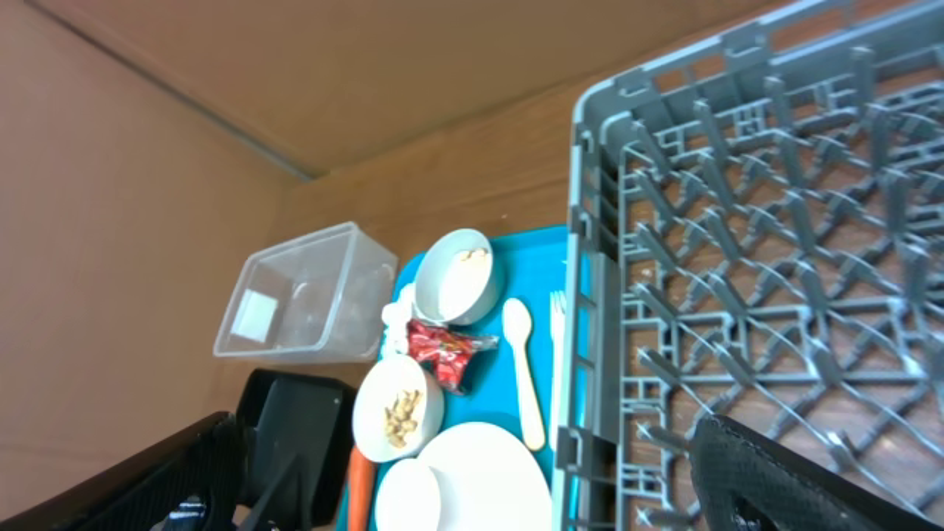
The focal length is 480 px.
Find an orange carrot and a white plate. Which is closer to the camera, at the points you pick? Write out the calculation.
Orange carrot: pixel (362, 469), depth ≈ 55.8 cm
White plate: pixel (490, 478), depth ≈ 46.6 cm
Depths: 46.6 < 55.8
Answer: white plate
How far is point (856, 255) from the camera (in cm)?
34.8
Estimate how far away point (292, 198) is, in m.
1.10
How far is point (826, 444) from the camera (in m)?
0.32
